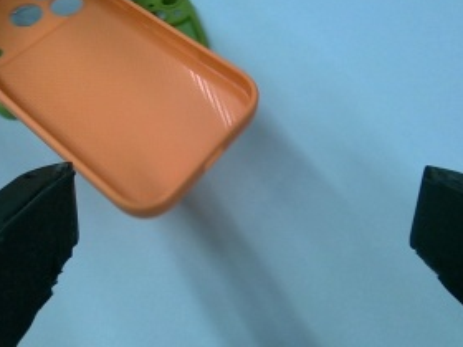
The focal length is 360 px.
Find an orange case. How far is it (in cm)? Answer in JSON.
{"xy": [98, 90], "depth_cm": 16.3}
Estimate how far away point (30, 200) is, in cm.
6.1
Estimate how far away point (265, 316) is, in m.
0.17
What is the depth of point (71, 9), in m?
0.18
